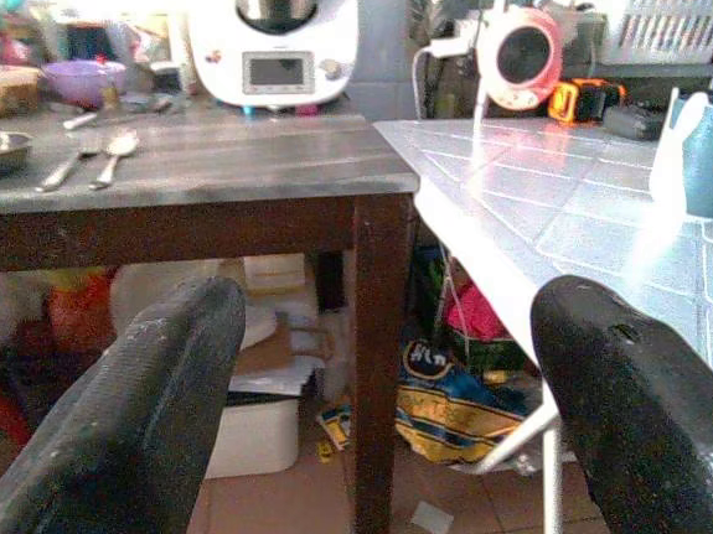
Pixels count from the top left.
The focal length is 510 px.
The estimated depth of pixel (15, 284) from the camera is 1081 mm.
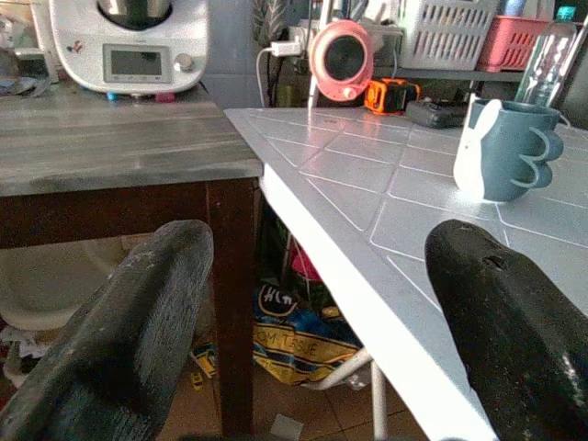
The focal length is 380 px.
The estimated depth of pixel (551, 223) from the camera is 349 mm.
